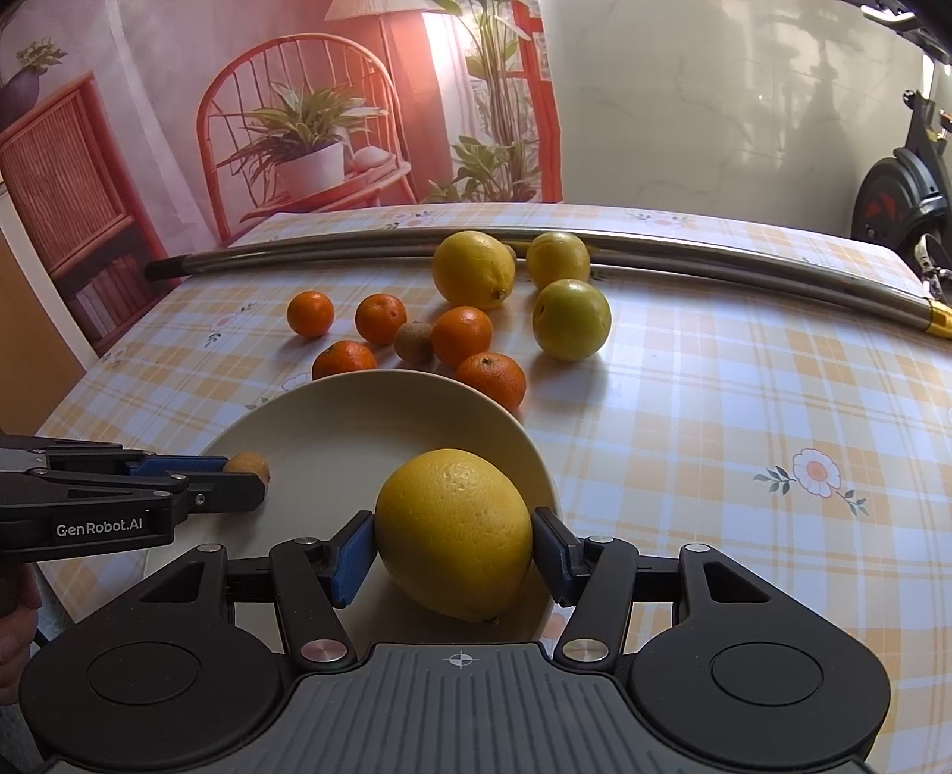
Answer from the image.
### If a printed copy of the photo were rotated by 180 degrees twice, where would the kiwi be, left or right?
left

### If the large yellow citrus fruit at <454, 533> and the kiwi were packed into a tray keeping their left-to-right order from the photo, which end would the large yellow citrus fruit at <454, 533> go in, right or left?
right

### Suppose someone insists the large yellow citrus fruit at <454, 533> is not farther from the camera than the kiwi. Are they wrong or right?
right

